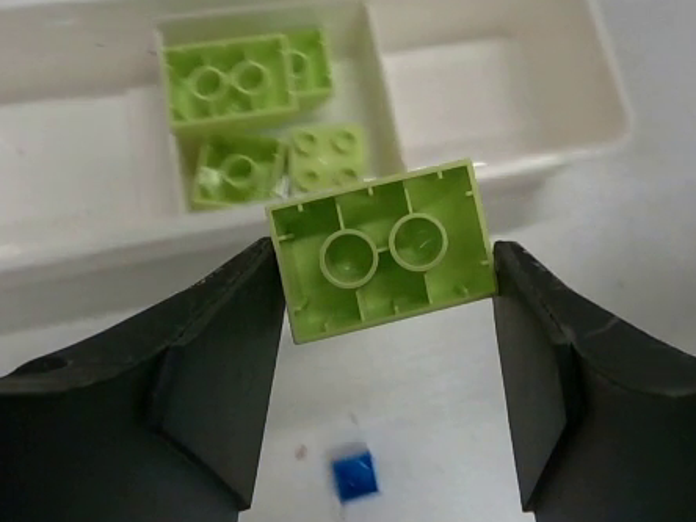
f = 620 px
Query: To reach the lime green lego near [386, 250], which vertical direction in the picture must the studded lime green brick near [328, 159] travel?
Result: down
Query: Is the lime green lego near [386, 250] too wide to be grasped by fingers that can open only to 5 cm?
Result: nope
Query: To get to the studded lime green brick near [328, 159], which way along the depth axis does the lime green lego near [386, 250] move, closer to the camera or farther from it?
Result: farther
